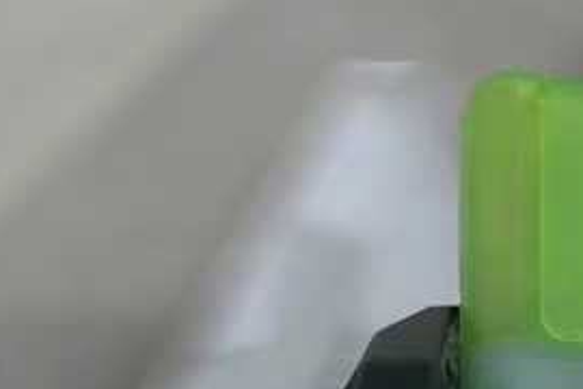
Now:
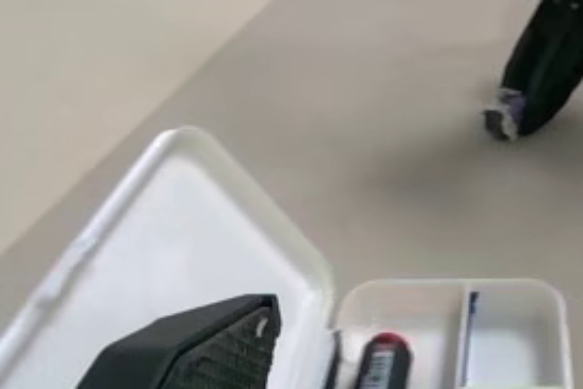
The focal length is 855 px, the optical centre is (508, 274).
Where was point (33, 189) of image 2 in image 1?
[163, 7]
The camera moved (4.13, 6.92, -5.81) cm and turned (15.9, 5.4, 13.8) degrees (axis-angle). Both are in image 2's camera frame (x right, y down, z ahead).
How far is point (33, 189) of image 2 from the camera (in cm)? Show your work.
In image 1: (163, 7)
Lens distortion: too large to triangulate
Estimated depth ~ 41.0 cm
